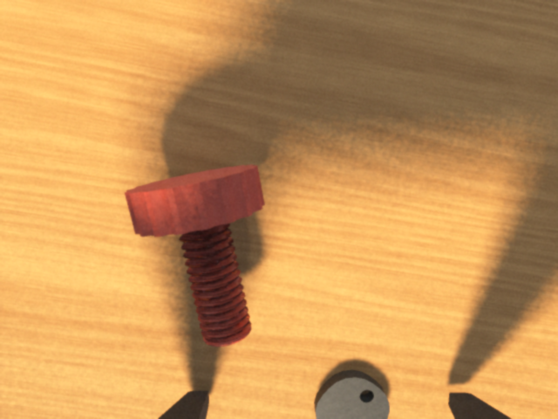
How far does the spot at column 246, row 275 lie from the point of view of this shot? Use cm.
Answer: roughly 10.9 centimeters
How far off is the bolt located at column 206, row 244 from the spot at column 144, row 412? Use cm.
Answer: roughly 6.2 centimeters
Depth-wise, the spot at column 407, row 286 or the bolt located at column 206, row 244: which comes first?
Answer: the bolt located at column 206, row 244
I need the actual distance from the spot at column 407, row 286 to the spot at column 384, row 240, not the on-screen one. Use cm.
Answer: roughly 1.5 centimeters
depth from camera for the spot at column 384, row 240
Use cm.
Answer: roughly 10.8 centimeters
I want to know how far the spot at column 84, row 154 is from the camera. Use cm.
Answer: roughly 10.1 centimeters
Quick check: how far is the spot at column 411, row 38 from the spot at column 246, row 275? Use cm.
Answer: roughly 7.2 centimeters
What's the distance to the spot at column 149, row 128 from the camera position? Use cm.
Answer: roughly 10.1 centimeters
